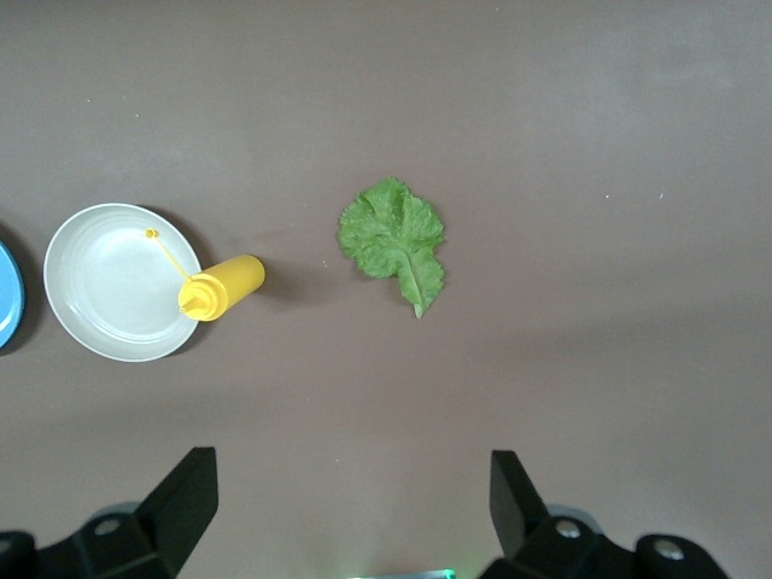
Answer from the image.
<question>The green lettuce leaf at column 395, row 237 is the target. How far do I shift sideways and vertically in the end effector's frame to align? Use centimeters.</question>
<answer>right 2.2 centimeters, up 7.8 centimeters</answer>
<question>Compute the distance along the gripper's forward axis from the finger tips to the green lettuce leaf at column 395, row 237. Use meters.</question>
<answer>approximately 0.407 meters</answer>
